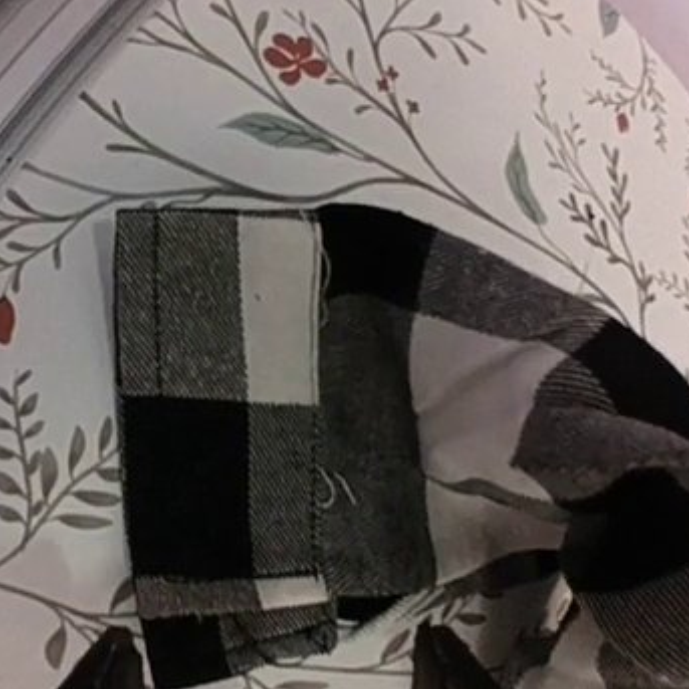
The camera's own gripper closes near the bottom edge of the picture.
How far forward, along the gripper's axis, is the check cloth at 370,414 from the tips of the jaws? Approximately 6.6 centimeters.
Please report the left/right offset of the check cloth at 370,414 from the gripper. Probably 2.1 centimeters right.
